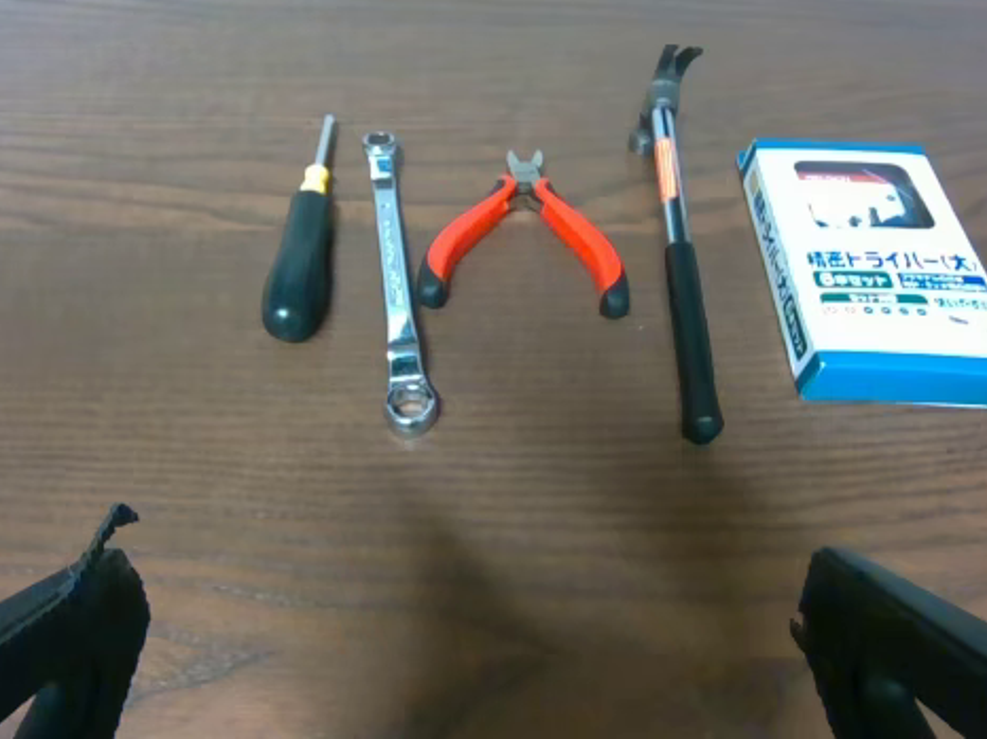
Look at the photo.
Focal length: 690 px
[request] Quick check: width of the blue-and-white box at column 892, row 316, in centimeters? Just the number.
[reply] 7.8
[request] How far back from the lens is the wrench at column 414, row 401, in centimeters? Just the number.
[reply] 24.8
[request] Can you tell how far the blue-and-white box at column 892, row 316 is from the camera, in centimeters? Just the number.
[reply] 24.9
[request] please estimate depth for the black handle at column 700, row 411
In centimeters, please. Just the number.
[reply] 23.9
